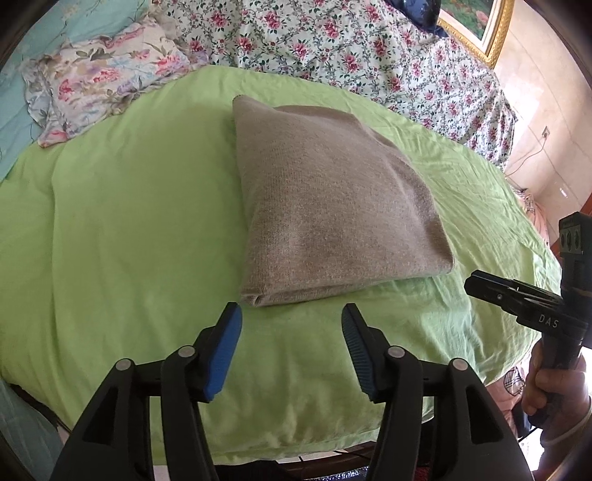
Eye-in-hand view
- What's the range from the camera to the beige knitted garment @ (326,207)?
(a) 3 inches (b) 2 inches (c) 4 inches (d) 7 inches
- d
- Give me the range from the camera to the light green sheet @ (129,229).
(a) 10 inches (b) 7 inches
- b
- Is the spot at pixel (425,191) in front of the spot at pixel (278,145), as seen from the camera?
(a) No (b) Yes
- a
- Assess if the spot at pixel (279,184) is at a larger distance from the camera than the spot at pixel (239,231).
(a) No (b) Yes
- a
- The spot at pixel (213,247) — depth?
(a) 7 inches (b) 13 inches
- a
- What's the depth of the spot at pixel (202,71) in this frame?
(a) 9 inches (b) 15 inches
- b
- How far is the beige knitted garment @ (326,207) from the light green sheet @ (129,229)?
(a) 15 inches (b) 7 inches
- b
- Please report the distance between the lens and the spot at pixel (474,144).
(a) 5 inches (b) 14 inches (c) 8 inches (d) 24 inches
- d
